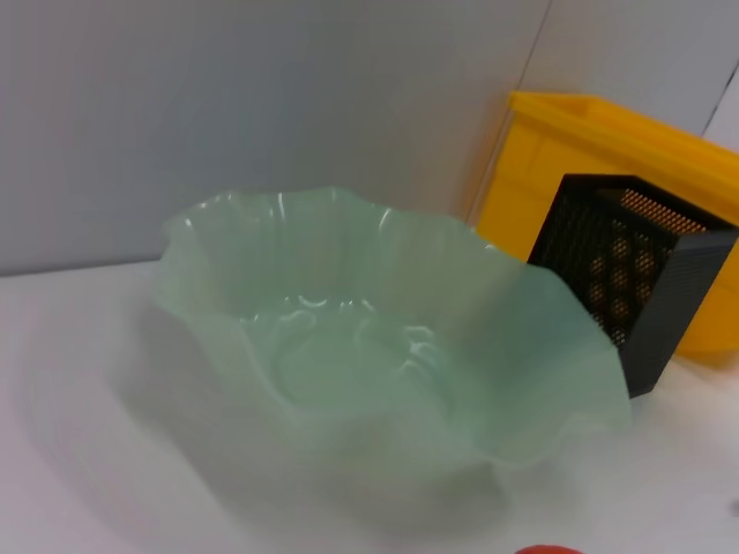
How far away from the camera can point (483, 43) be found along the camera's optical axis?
489 millimetres

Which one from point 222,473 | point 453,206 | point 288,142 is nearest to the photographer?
point 222,473

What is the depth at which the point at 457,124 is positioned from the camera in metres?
0.516

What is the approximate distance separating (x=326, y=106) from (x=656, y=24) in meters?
0.375

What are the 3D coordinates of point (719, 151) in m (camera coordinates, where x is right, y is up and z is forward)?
(0.277, 0.099, 0.549)

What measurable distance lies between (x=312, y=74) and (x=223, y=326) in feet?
0.630

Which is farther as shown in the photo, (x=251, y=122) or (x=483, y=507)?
(x=251, y=122)

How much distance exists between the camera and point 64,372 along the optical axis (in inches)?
11.88

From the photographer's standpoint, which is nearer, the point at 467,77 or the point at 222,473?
the point at 222,473

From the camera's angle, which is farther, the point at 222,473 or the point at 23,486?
the point at 222,473

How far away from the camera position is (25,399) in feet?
0.925

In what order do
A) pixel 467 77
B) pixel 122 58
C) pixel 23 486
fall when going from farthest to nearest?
pixel 467 77 → pixel 122 58 → pixel 23 486

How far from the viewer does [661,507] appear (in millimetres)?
330

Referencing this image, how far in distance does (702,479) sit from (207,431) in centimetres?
24.8

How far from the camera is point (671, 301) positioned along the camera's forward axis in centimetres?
36.8

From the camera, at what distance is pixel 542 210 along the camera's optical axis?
1.693 ft

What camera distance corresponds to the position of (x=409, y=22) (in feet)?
1.421

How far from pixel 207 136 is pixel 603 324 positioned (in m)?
0.232

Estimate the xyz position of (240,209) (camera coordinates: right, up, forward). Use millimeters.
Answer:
(-67, 39, 390)

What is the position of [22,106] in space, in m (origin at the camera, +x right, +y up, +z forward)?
(-0.149, 0.076, 0.312)

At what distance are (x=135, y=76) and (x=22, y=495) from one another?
196mm

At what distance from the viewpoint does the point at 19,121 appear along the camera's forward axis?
1.032ft

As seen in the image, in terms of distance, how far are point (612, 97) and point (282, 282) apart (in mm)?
403
